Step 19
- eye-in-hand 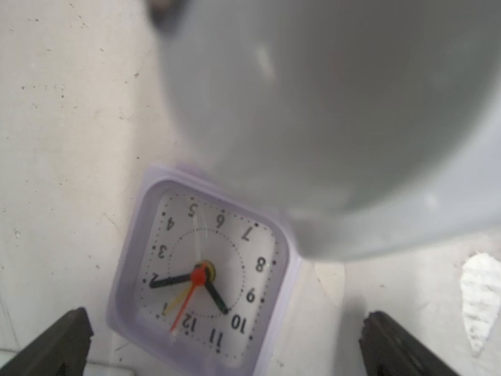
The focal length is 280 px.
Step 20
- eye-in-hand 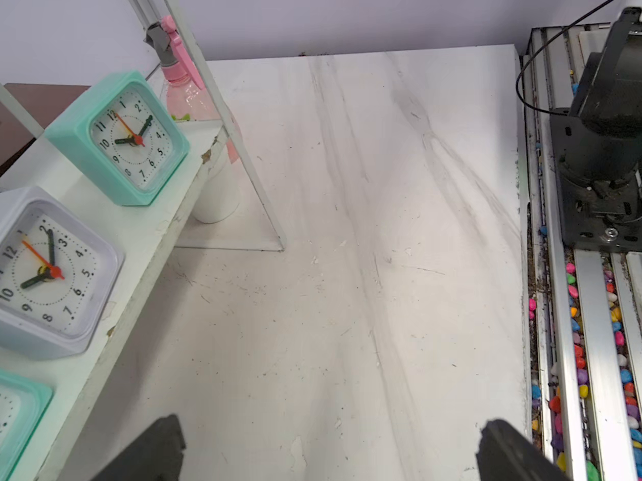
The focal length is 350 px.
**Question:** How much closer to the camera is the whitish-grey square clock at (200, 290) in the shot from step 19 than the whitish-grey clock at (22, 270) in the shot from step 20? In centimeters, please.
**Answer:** 5.9 centimeters

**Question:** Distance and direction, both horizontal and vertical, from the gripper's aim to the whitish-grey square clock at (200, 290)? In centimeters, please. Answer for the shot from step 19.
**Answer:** 1.1 centimeters to the left; 0.6 centimeters up

